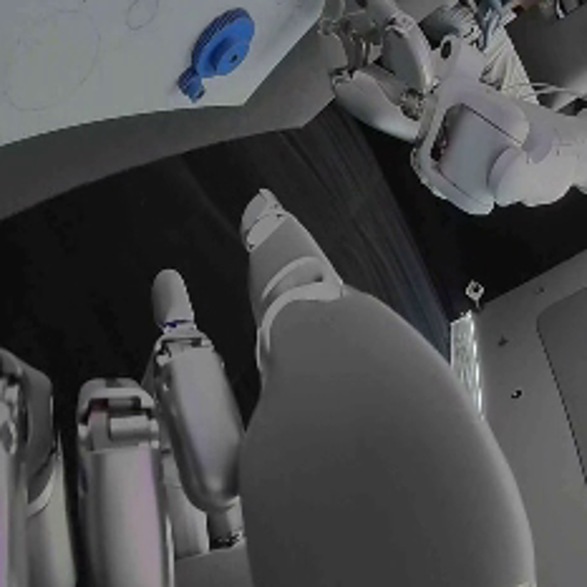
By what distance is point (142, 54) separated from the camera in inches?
8.37

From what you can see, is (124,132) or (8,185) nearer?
(8,185)

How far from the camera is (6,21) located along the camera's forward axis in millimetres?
107

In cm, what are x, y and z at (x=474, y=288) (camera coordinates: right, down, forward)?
(175.5, -7.4, 306.0)

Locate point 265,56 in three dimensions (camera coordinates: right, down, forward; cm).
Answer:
(-2.8, -22.3, 36.7)

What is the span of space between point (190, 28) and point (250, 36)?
64 mm

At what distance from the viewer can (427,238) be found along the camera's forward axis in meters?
3.073

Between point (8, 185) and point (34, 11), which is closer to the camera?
point (34, 11)

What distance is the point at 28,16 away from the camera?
4.57 inches

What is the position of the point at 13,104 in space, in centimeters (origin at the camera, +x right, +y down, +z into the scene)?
(-16.0, -9.6, 14.8)

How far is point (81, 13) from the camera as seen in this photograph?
0.470 ft

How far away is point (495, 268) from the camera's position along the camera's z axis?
2.974 meters

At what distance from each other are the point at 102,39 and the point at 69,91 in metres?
0.037

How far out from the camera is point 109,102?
22.7 cm

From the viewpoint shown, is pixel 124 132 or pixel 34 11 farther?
pixel 124 132

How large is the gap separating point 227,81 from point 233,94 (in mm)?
39

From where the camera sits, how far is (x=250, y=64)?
357 millimetres

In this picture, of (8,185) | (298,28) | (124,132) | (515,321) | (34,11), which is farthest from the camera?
(515,321)

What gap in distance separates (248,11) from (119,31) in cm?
12.8

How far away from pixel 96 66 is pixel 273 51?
23.3 centimetres

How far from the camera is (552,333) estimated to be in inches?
85.76

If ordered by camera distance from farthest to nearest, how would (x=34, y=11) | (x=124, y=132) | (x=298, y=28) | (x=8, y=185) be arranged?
(x=298, y=28), (x=124, y=132), (x=8, y=185), (x=34, y=11)

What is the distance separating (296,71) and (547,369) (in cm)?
239.3
